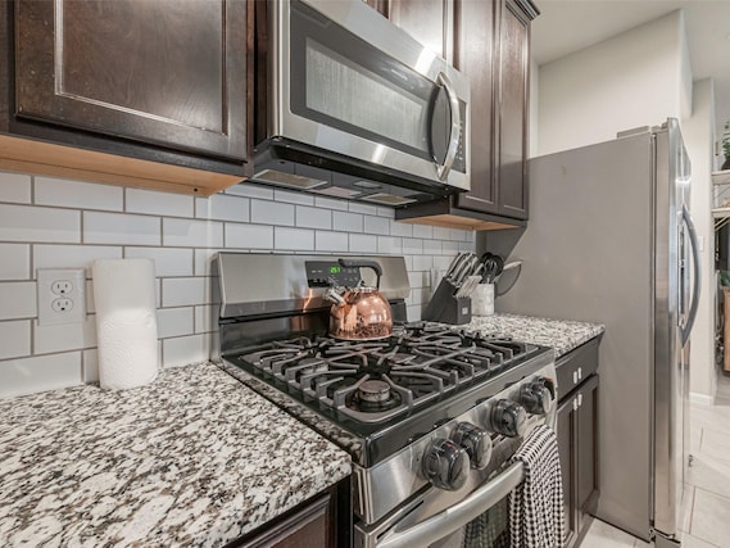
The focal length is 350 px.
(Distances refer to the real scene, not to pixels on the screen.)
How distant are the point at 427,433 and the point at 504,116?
1518mm

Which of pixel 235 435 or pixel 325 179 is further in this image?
pixel 325 179

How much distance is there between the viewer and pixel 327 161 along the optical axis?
0.91m

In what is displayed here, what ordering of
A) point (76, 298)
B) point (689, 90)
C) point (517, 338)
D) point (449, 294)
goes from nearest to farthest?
1. point (76, 298)
2. point (517, 338)
3. point (449, 294)
4. point (689, 90)

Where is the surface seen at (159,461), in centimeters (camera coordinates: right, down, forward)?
(-30, 27, 52)

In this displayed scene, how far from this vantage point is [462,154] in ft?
4.13

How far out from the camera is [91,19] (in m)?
0.61

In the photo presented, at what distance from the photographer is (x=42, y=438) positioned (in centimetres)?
60

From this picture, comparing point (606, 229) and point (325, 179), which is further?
point (606, 229)

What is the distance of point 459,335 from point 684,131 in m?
3.20

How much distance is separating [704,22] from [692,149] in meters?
1.05

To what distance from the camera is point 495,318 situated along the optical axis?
1774 mm

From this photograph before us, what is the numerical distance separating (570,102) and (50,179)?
9.76ft

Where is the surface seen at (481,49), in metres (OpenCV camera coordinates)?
(0.49, -0.94, 1.45)

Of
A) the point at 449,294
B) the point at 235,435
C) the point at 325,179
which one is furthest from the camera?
the point at 449,294

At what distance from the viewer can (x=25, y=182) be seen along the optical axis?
0.78m

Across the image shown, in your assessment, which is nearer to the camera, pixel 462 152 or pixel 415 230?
pixel 462 152

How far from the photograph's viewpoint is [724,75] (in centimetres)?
287

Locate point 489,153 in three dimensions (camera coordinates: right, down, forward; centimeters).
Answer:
(55, -53, 153)

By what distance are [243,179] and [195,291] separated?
384 mm

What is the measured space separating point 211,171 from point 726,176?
13.4ft

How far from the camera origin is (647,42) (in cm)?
217

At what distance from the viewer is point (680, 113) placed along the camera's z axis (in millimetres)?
2265
